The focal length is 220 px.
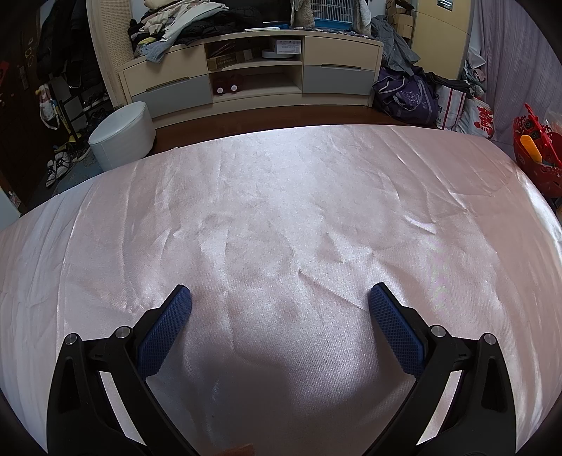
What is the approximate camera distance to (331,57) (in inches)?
35.69

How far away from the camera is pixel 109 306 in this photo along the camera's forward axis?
0.101 m

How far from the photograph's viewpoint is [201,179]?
0.169 metres

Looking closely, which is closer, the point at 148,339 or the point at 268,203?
the point at 148,339

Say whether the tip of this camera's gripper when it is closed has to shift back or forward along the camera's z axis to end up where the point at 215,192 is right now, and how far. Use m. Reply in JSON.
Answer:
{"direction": "forward", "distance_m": 0.029}

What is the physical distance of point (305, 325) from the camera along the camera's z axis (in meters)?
0.104

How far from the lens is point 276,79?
3.806 feet

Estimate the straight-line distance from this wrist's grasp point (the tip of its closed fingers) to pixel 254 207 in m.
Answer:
0.056

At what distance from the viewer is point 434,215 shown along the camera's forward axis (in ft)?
0.484

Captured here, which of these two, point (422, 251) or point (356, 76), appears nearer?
point (422, 251)

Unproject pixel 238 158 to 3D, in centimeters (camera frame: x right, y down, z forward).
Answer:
(-3.9, -6.1, 18.5)

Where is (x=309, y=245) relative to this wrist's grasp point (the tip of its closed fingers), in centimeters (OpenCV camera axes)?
(1.8, -2.3, 0.3)

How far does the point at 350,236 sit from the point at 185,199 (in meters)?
0.124

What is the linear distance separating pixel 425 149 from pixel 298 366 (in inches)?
10.26

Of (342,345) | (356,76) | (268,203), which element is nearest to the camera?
(342,345)

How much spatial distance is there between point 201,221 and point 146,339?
0.308ft

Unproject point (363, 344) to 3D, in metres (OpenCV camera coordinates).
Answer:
(0.043, 0.063, 0.097)

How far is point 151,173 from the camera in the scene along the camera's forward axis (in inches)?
6.94

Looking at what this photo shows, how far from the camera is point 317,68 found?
37.97 inches

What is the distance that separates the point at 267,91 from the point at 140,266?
49.54 inches

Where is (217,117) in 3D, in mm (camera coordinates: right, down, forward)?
(-368, -620, 1082)

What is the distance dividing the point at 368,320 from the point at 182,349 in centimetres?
10.3

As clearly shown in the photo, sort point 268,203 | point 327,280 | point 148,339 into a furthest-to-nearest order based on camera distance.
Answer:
point 268,203, point 327,280, point 148,339

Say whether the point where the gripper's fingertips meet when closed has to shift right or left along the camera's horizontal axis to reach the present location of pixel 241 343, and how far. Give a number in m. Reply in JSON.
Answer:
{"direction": "left", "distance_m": 0.021}

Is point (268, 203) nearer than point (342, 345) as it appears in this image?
No

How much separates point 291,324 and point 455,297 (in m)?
0.113

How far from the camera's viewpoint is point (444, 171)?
185 mm
